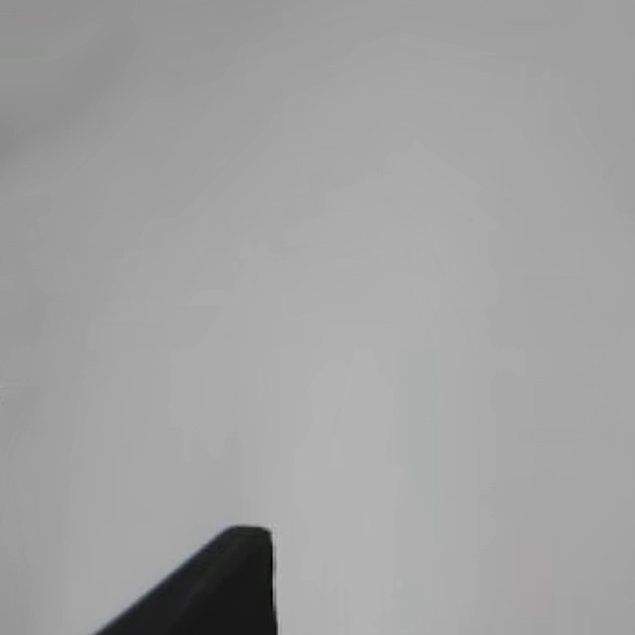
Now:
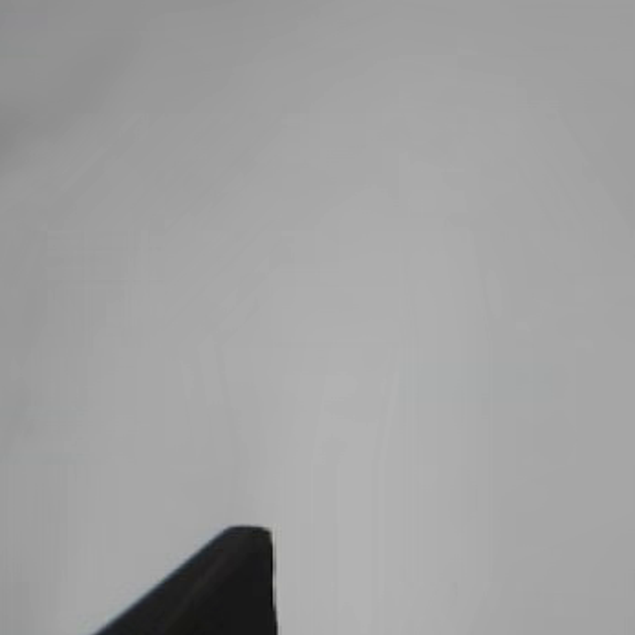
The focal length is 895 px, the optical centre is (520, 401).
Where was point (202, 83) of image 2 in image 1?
[202, 84]
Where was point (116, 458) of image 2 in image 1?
[116, 457]
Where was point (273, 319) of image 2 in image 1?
[274, 319]
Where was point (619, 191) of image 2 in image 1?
[619, 192]
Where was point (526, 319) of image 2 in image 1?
[526, 319]
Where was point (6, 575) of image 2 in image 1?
[7, 574]
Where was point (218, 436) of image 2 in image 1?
[219, 436]
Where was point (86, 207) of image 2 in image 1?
[87, 208]
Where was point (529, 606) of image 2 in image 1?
[529, 606]
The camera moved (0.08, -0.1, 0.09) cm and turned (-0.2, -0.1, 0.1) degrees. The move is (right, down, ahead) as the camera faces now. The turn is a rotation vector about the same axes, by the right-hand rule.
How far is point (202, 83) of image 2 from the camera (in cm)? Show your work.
Same point in image 1: (202, 84)
Lens distortion: small
Corrected for the turn = (202, 84) rotated by (0.2, 0.1, -0.1) degrees = (203, 81)
Disparity in y = 81 - 83 = -2 px, too small to triangulate
Depth ≈ 54.8 cm
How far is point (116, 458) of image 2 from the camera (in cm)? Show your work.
Same point in image 1: (116, 457)
Lens distortion: small
Corrected for the turn = (116, 457) rotated by (0.2, 0.1, -0.1) degrees = (118, 455)
Disparity in y = 455 - 458 = -3 px, too small to triangulate
Depth ≈ 39.4 cm
